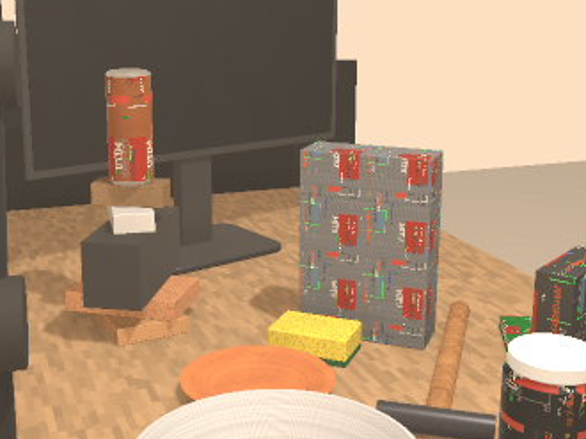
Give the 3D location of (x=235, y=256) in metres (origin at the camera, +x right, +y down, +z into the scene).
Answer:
(-0.087, 0.056, 1.335)

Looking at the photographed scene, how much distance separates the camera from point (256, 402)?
2.713ft

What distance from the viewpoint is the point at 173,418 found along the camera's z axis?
78.5 cm

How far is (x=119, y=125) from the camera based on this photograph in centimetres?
102.3

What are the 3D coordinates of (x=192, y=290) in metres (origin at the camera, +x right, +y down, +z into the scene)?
(-0.126, 0.088, 1.110)

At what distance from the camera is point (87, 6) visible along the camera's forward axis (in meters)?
1.18

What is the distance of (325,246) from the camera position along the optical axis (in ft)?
3.43

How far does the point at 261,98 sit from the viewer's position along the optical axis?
1400 mm

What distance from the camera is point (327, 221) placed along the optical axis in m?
1.04

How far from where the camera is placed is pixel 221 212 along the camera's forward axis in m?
1.62

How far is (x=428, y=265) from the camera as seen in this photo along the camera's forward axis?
1.01 meters
